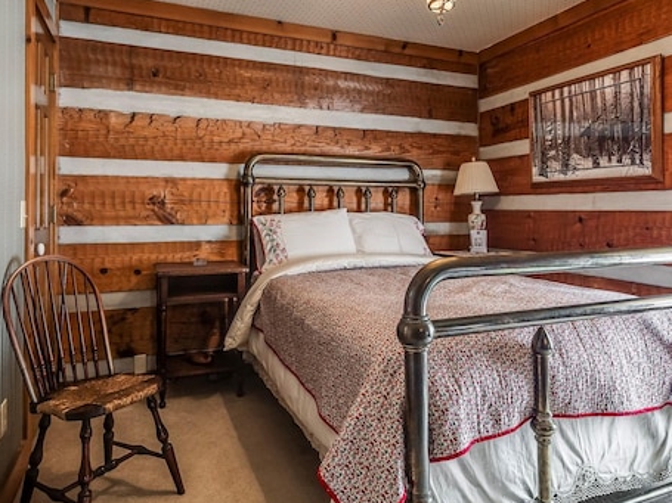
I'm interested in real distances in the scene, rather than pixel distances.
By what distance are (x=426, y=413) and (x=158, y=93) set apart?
9.14 feet

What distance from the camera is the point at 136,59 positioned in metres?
3.12

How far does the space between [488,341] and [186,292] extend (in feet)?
7.03

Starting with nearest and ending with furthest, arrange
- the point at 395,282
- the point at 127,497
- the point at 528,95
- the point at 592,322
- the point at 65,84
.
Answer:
the point at 592,322 → the point at 127,497 → the point at 395,282 → the point at 65,84 → the point at 528,95

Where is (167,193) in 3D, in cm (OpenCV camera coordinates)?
(-112, -39, 323)

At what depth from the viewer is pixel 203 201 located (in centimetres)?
332

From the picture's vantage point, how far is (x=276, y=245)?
3084mm

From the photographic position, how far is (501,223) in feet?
13.2

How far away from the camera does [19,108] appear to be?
2017 millimetres

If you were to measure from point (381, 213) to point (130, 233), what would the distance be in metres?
1.72

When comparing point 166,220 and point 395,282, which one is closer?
point 395,282

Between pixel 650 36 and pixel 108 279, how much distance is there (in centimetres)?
359

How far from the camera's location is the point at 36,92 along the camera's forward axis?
231 centimetres

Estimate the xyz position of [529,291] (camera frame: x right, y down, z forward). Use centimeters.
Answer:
(84, 17, 217)

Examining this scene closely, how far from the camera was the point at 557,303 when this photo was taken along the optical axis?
74.3 inches

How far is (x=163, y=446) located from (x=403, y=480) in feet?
3.58

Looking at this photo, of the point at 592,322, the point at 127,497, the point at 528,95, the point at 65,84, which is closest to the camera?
the point at 592,322

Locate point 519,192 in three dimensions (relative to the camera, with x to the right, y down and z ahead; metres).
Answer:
(1.43, -0.47, 3.82)

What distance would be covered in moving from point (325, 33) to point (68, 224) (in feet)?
7.31

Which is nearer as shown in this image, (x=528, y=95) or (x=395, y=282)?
(x=395, y=282)

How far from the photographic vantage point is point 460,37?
3.77 meters

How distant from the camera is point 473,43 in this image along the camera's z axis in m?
3.90

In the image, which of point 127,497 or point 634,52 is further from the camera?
point 634,52
